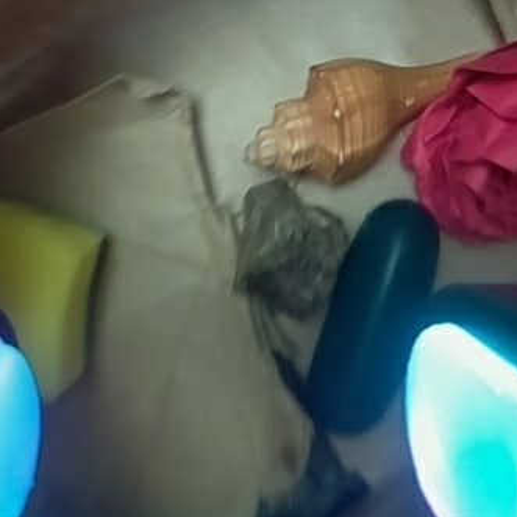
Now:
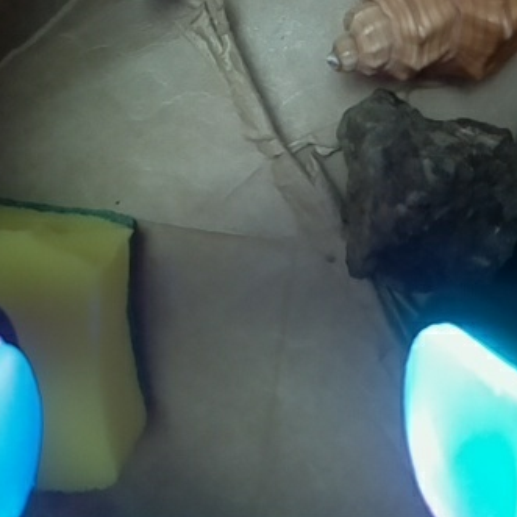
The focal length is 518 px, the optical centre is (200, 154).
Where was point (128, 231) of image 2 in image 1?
[101, 238]
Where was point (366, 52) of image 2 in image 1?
[261, 156]
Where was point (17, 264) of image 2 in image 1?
[27, 239]
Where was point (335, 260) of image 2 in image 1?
[228, 282]
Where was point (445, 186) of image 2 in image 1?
[284, 244]
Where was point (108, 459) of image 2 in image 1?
[54, 379]
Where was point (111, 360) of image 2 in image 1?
[71, 315]
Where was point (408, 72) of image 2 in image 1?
[286, 172]
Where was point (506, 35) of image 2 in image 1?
[340, 162]
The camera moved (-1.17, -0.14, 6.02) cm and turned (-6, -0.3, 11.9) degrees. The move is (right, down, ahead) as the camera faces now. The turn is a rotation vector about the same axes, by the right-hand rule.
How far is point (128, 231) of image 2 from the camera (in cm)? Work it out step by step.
Match in image 1: (101, 238)
Lens distortion: small
Corrected for the turn = (101, 238) rotated by (6, 0.3, -11.9) degrees = (119, 201)
Shift in y = 201 - 231 = -30 px
Pixels from centre = 201 - 154 = 47 px
Depth = (focal length · move down - pixels from centre · move ahead) / shift = (518 · (-0.14) - 47 · 6.02) / (-30) = (-72.52 - 282.94) / (-30) = -355.46 / (-30) = 11.8 cm
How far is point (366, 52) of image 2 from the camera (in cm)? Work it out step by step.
Match in image 1: (261, 156)
Lens distortion: small
Corrected for the turn = (261, 156) rotated by (6, 0.3, -11.9) degrees = (258, 89)
Shift in x = 258 - 366 = -108 px
Pixels from centre = 258 - 200 = 58 px
Depth = (focal length · move right - pixels from centre · move ahead) / shift = (518 · (-1.17) - 58 · 6.02) / (-108) = (-606.06 - 349.16) / (-108) = -955.22 / (-108) = 8.8 cm
